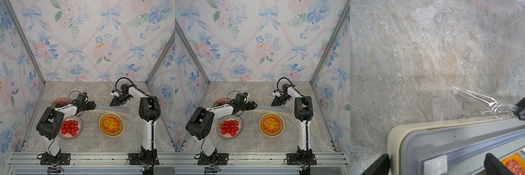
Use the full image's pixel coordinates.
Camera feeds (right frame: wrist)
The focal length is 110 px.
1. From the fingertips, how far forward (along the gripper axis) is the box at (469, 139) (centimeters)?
1.7 centimeters
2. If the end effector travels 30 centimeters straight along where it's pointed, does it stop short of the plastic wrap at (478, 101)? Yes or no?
no
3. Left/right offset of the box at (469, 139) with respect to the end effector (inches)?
right 1.3 inches
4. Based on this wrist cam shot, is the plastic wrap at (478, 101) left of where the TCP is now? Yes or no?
no
